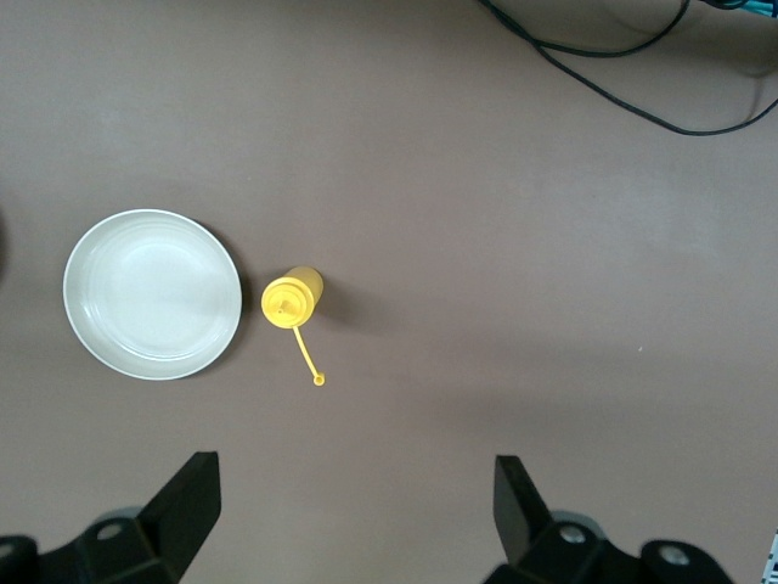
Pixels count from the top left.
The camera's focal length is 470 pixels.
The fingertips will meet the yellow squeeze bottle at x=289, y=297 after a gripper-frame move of 0.077 meters left, 0.027 meters up and 0.260 meters forward.
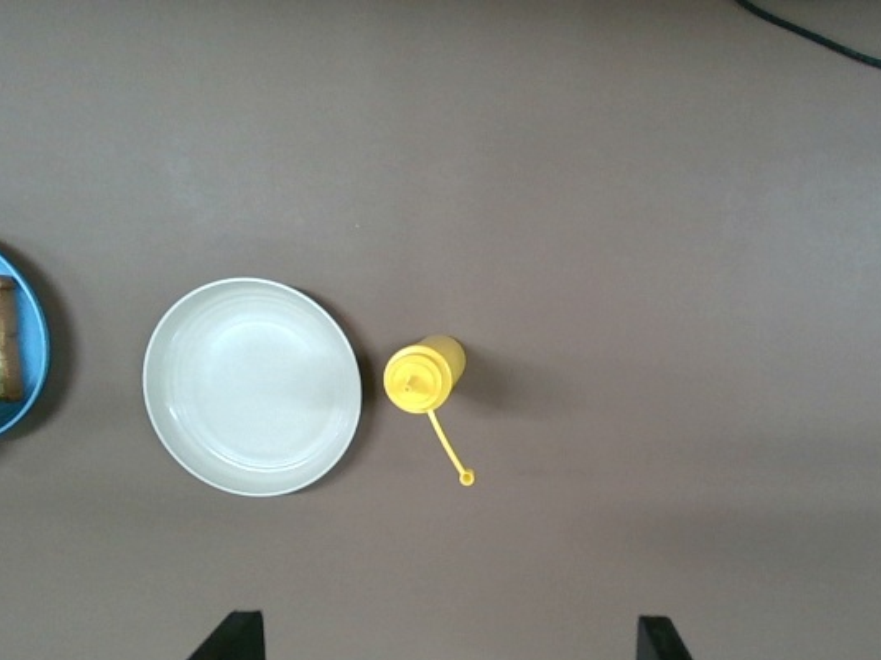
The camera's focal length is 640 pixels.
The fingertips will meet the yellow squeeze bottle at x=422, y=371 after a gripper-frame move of 0.038 meters left, 0.046 meters up and 0.274 meters forward.
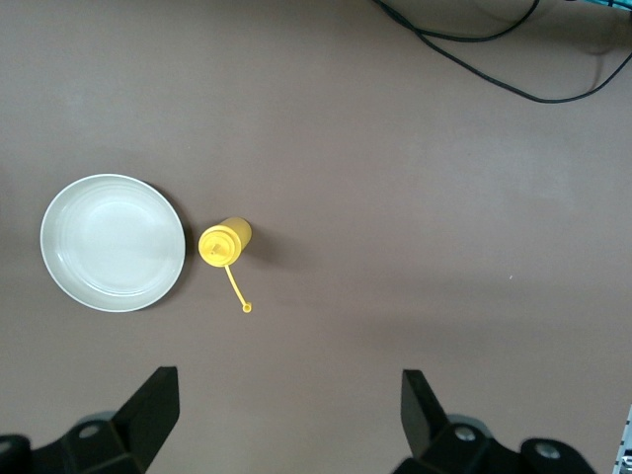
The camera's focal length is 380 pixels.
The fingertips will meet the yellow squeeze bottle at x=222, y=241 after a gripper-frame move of 0.092 meters left, 0.027 meters up and 0.261 meters forward.
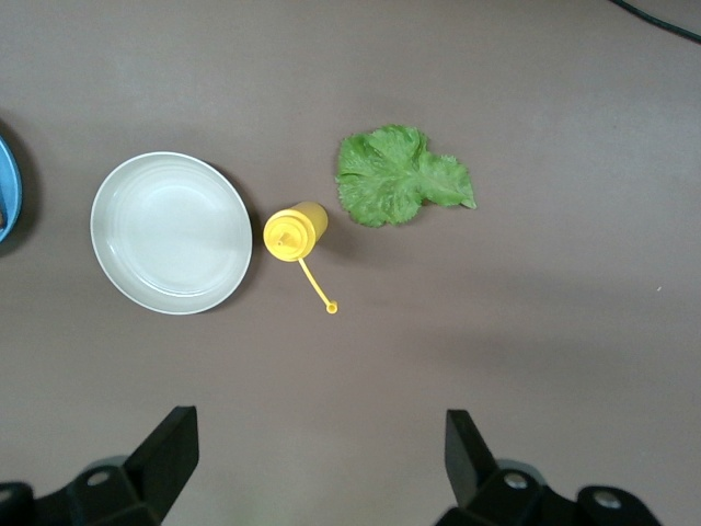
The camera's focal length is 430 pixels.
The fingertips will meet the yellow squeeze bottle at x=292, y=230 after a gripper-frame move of 0.040 meters left, 0.065 meters up and 0.220 meters forward.
